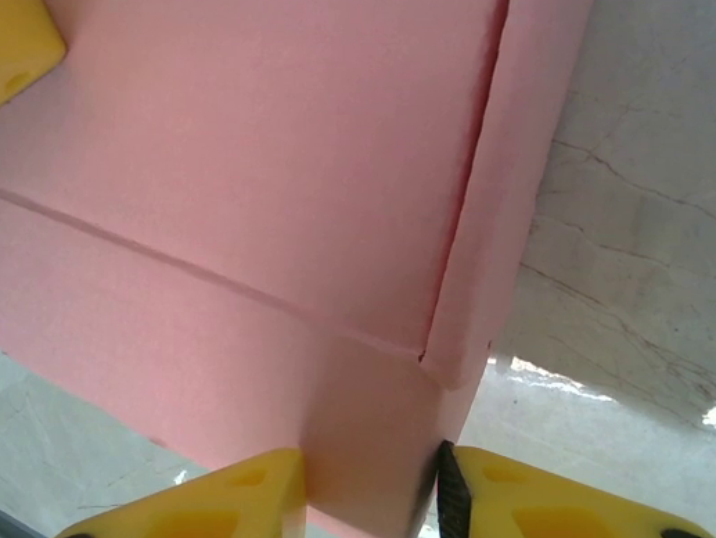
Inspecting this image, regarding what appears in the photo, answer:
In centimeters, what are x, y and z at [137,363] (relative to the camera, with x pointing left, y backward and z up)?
(4.4, -11.0, -1.9)

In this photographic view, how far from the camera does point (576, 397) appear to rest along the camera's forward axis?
0.358 feet

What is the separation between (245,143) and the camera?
0.278ft

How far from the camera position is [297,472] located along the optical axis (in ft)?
0.274

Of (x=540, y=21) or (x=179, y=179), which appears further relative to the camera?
(x=179, y=179)

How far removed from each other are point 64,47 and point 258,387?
65 millimetres

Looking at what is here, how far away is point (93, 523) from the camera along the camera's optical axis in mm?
66

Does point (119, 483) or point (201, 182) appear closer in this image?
point (201, 182)

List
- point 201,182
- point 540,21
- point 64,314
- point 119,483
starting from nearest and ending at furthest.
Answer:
1. point 540,21
2. point 201,182
3. point 64,314
4. point 119,483

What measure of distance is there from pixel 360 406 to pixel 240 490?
0.023 m

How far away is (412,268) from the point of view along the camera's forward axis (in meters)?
0.077

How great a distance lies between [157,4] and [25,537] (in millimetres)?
273

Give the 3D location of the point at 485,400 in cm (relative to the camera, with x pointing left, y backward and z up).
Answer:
(-2.8, -11.9, -2.9)

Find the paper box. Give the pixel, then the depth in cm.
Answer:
(249, 144), 8.5 cm

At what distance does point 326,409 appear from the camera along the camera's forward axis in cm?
9.0

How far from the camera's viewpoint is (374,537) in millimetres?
93

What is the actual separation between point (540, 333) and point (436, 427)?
0.037m

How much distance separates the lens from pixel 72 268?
11.2 centimetres
